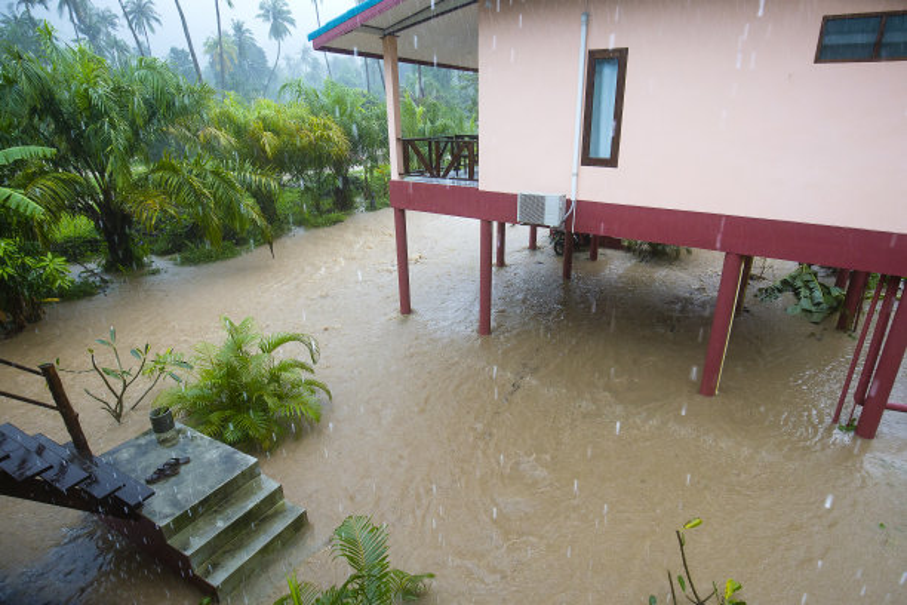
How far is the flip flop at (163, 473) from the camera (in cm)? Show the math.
Edge pixels: (145, 481), (180, 466)
Physical size ≈ 37.6 cm
Apparent size = √((180 − 145)² + (481 − 466)²) = 38 px
Focal length ≈ 450 px
Distance from the camera = focal length × physical size / apparent size = 450 × 37.6 / 38 = 445.3 cm
